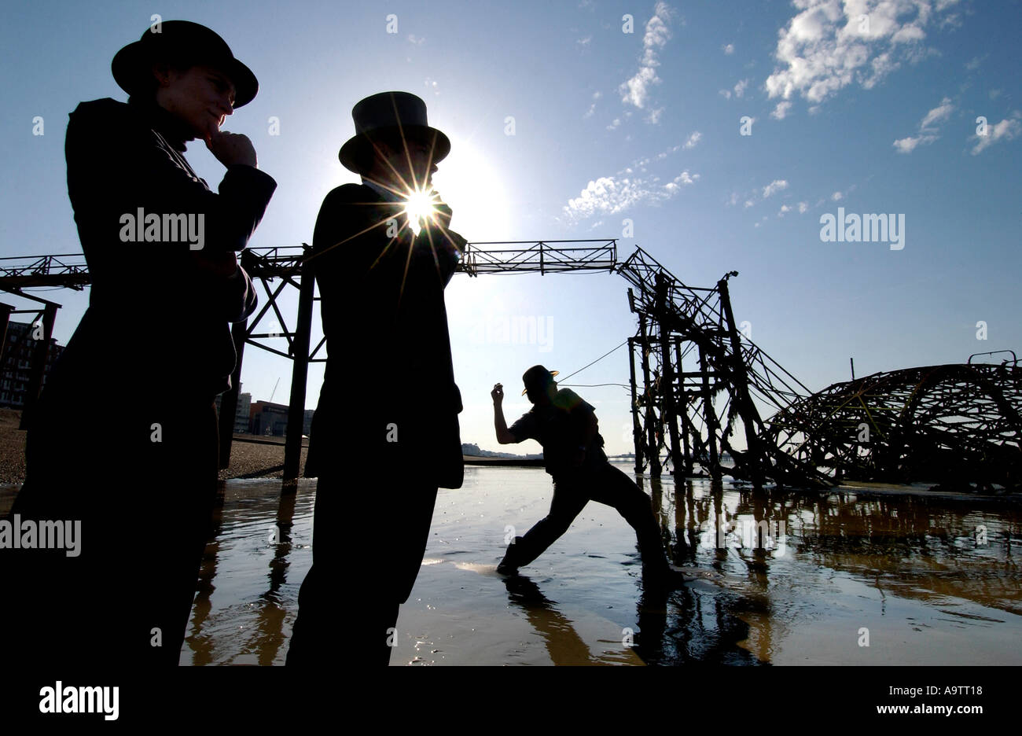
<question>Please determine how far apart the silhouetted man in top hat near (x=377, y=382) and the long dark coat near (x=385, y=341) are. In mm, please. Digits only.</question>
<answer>111</answer>
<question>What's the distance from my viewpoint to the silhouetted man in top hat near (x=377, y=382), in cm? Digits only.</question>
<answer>158.5</answer>
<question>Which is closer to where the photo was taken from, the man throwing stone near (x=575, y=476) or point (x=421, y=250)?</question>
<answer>point (x=421, y=250)</answer>
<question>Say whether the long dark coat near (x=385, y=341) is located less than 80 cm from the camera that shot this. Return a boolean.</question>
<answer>False</answer>
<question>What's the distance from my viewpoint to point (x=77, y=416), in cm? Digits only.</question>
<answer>125.2</answer>
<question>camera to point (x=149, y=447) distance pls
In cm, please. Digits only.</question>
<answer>130.3</answer>
